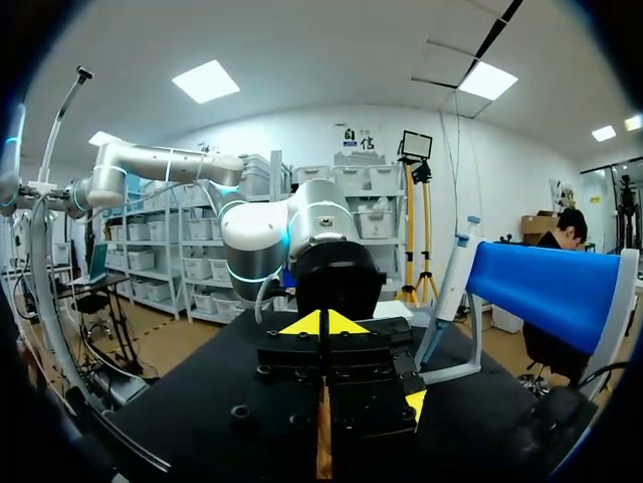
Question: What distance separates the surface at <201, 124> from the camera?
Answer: Somewhere near 242.2 cm.

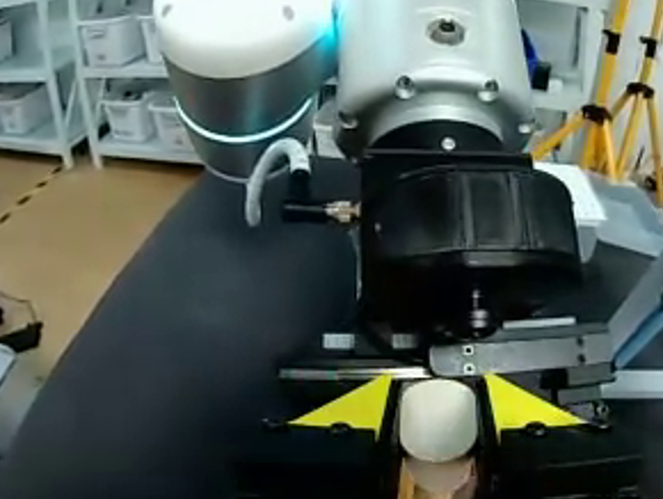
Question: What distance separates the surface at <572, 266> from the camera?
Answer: Somewhere near 12.1 cm.

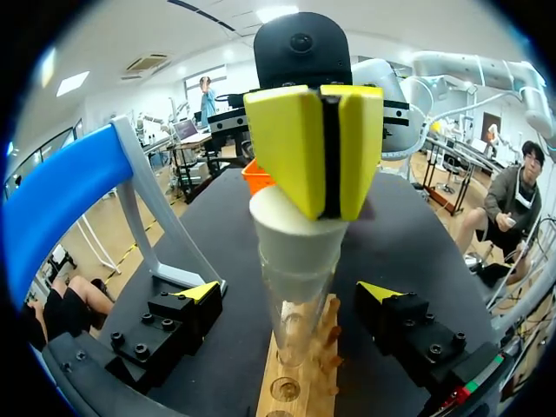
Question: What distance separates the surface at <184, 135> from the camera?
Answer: Somewhere near 167.7 cm.

